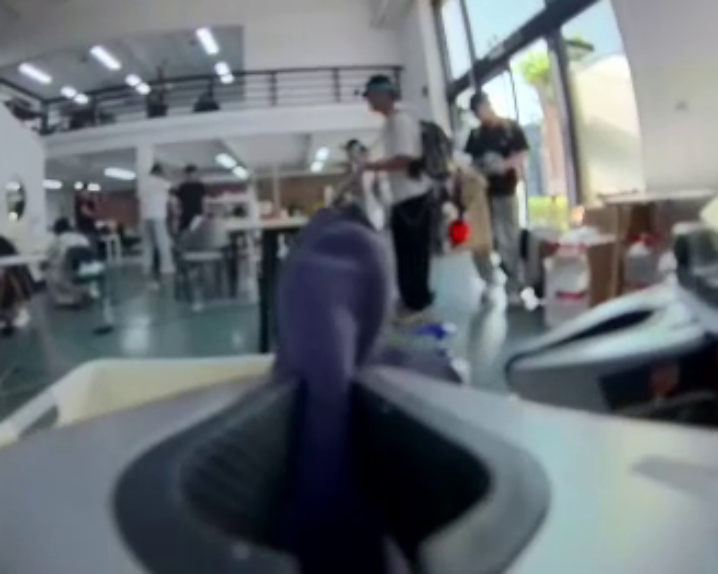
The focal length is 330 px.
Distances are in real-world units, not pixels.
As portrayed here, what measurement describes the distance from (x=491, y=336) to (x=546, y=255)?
2.428 feet

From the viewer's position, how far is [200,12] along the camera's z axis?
4.297 m

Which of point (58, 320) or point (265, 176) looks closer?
point (58, 320)

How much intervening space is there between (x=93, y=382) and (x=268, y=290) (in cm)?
120.6

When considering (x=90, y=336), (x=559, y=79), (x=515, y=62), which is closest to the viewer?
(x=90, y=336)

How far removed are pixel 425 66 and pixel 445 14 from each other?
3.198 feet

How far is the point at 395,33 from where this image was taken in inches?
212.62

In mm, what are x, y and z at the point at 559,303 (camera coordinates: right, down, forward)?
(1162, 132, 1827)

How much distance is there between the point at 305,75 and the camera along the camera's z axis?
526.6cm

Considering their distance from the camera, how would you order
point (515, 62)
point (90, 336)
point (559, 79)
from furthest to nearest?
point (515, 62), point (559, 79), point (90, 336)

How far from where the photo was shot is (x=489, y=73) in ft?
11.875

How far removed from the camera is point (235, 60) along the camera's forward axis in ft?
17.835

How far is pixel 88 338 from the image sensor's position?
1.951 meters

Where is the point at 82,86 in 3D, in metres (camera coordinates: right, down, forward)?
(-5.958, -4.042, 4.702)

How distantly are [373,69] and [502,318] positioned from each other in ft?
18.292

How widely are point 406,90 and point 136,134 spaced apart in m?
5.144

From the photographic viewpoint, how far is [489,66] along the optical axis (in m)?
3.562

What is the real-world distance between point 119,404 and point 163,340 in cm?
192.7

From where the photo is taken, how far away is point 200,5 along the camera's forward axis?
4.243 meters

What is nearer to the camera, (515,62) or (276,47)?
(515,62)

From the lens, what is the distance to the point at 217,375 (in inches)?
15.78

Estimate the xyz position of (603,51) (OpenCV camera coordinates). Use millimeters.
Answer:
(2265, -1925, 2118)

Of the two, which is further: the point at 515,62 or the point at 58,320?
the point at 515,62
